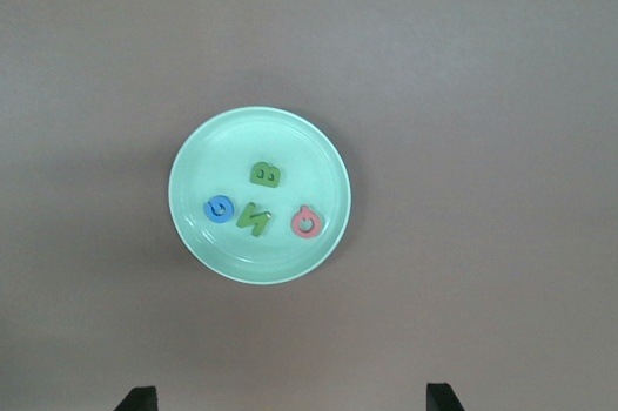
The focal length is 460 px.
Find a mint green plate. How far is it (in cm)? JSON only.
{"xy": [261, 157], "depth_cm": 50.7}
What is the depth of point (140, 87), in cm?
48.8
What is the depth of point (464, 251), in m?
0.54
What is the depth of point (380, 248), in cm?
54.1
